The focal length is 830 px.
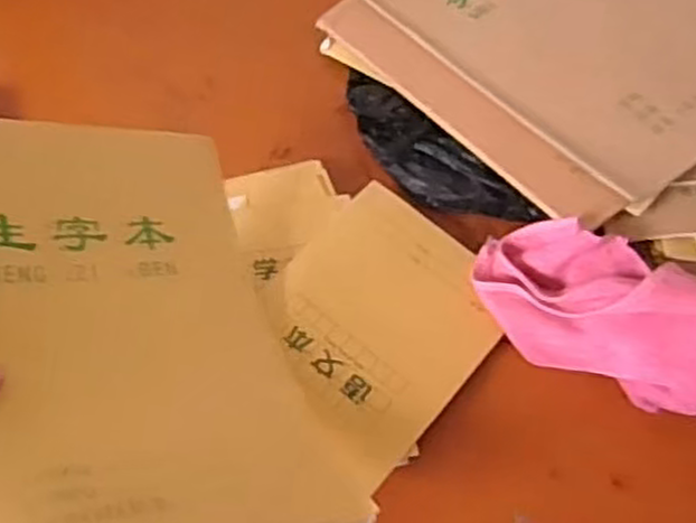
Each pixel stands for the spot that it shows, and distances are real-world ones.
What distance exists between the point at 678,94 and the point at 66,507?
1.406ft

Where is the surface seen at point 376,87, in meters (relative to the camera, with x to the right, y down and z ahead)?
(0.019, -0.118, 0.582)

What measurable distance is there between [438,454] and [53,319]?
0.217 m

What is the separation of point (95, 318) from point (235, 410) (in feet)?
0.282

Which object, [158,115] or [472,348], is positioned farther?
[158,115]

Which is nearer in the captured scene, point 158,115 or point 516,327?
point 516,327

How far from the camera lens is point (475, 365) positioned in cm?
48.5

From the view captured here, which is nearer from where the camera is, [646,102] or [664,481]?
[664,481]

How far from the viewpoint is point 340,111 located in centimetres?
57.9

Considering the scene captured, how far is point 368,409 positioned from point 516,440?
0.086 meters

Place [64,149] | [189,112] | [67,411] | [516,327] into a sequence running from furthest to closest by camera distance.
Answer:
[189,112]
[516,327]
[64,149]
[67,411]

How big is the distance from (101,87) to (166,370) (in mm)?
263

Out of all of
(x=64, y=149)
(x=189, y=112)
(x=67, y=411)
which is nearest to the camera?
(x=67, y=411)

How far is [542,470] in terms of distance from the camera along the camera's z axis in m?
0.462

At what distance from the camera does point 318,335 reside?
0.470 metres

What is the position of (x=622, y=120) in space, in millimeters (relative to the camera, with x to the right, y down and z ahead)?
(165, -84, 526)

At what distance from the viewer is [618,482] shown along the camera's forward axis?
46.4 cm

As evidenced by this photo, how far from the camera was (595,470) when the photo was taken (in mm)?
464

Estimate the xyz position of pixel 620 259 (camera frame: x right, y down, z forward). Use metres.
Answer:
(0.155, 0.000, 0.492)

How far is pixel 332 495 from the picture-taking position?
39.7 centimetres

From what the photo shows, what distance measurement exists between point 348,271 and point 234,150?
0.133 meters

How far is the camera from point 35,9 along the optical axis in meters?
0.630

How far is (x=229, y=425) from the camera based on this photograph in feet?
1.341
